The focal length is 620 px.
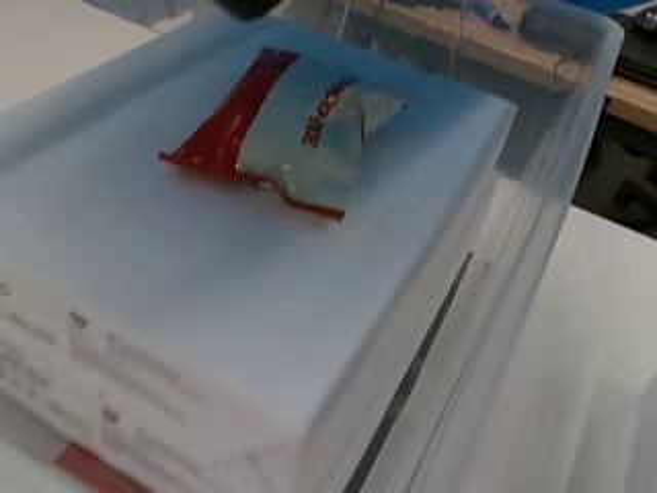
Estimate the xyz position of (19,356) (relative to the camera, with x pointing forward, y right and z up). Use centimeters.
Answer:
(26.8, -13.3, -4.7)

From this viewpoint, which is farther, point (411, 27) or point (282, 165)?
point (411, 27)

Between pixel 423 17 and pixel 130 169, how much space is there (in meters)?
0.260

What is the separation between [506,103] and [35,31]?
51.3cm

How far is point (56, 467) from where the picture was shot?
28.5 cm

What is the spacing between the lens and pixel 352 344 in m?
0.235

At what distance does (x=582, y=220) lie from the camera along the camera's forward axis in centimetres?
58.9

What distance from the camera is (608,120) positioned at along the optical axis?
1.035 metres

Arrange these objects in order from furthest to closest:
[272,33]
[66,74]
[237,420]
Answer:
[66,74] → [272,33] → [237,420]

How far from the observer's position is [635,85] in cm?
103.2

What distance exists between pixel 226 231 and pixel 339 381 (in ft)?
0.276

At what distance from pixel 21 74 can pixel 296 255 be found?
46.3 centimetres

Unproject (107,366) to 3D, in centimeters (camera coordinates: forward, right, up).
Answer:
(23.7, -8.4, -4.6)

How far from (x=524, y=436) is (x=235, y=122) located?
0.888 ft

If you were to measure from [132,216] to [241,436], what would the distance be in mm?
104

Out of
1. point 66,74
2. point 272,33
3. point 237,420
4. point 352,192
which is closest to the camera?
point 237,420

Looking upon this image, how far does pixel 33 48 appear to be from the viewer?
633 millimetres

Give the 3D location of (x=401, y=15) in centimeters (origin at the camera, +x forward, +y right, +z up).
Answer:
(45.3, 5.0, 16.7)

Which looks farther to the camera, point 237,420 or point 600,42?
point 600,42

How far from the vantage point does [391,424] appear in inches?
13.98

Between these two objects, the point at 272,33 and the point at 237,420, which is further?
the point at 272,33

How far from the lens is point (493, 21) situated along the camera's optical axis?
16.80 inches

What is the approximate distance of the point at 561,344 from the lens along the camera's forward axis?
470 millimetres
